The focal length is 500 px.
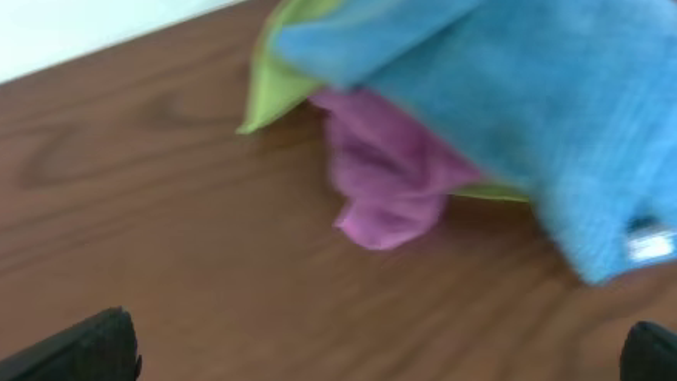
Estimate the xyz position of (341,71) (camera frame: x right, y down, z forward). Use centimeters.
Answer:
(0.2, -7.1, 29.9)

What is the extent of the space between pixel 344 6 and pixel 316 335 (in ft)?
0.680

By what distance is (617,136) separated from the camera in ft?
0.814

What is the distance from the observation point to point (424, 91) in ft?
0.887

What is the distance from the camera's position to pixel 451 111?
0.263 m

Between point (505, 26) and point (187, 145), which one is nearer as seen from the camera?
point (505, 26)

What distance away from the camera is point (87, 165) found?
361mm

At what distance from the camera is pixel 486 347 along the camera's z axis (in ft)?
0.919

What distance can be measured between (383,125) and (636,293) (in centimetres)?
17.8

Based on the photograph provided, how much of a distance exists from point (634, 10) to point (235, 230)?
0.264 metres

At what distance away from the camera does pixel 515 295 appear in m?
0.289

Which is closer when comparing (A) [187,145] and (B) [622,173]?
(B) [622,173]

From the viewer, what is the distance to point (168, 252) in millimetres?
328

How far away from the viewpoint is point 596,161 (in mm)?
251

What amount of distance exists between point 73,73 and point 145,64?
0.186 feet

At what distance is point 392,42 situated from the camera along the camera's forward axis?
0.277m

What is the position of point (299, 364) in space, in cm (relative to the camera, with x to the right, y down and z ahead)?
(-2.1, 9.9, 29.0)

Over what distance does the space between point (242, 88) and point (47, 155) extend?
5.70 inches

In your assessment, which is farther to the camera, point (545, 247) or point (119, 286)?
point (119, 286)

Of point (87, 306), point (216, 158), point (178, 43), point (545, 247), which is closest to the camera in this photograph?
point (545, 247)

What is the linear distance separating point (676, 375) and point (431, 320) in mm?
219

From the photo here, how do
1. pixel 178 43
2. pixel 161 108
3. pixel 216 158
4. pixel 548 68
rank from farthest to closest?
pixel 178 43 → pixel 161 108 → pixel 216 158 → pixel 548 68

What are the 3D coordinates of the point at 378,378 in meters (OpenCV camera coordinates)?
(0.023, 0.105, 0.281)
